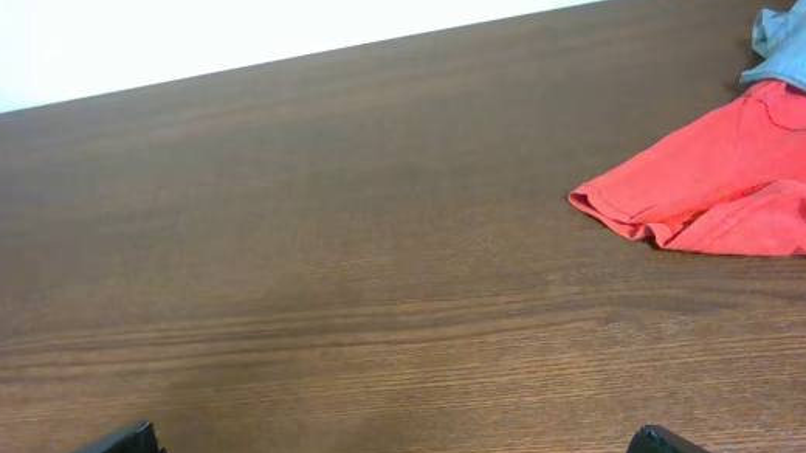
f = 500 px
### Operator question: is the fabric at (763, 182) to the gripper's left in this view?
No.

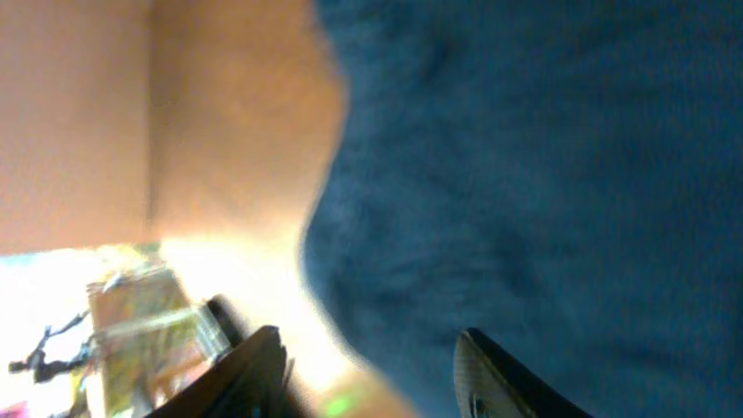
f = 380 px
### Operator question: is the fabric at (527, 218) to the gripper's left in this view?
No.

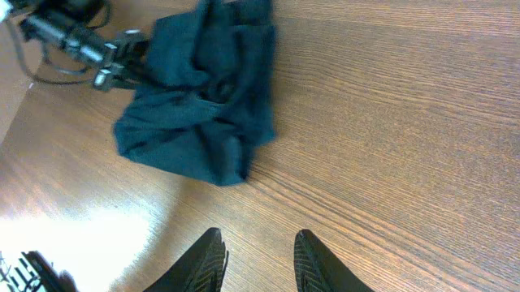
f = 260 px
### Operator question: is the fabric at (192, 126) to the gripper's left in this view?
Yes.

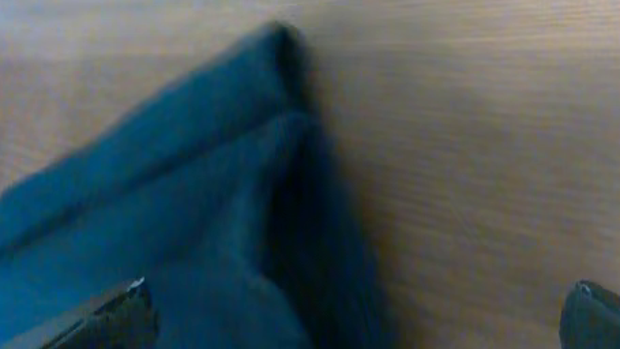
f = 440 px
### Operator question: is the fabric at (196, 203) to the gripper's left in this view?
Yes.

